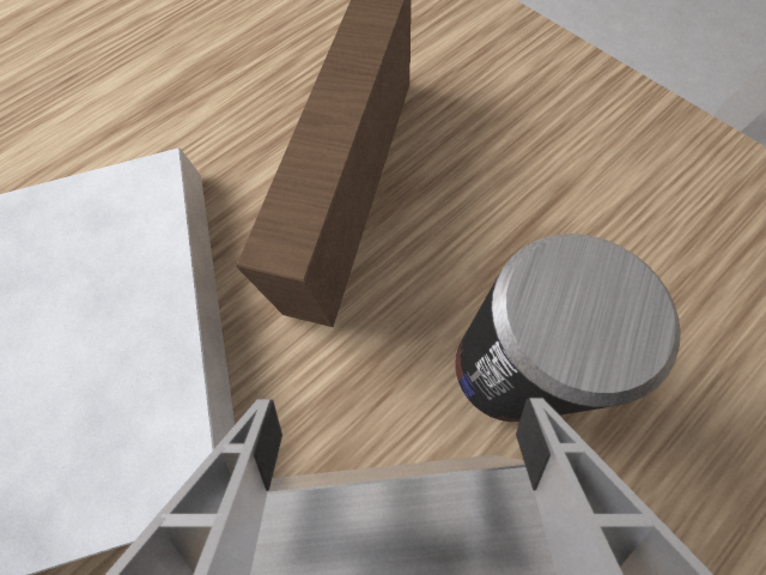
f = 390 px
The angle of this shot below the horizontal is 68 deg.
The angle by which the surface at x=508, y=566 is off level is 0 deg.
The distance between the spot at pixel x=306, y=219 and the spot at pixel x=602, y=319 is 14.2 cm.
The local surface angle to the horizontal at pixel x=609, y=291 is 0 deg.
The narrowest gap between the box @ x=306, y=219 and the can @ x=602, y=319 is 8.4 cm.
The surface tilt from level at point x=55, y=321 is 0 deg.
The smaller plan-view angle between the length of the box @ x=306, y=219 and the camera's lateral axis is 75 deg.
